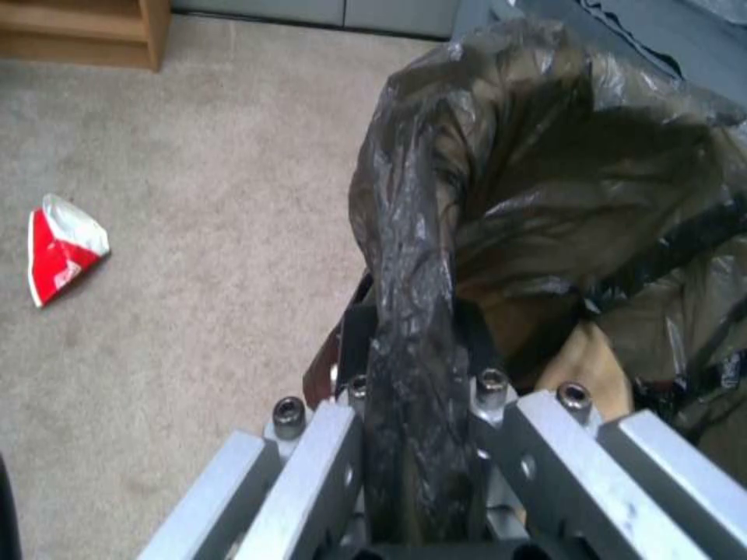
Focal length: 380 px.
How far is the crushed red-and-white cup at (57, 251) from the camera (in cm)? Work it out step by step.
Physical size ≈ 12.5 cm
Endpoints: (29, 217), (77, 276)
Size in the image = √((77 - 29)² + (276 - 217)²) = 76 px
Distance from the camera = focal length · physical size / size in the image = 380 · 12.5 / 76 = 62.5 cm
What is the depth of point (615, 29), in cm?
79.1
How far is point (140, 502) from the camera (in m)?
0.474
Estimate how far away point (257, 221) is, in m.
0.798
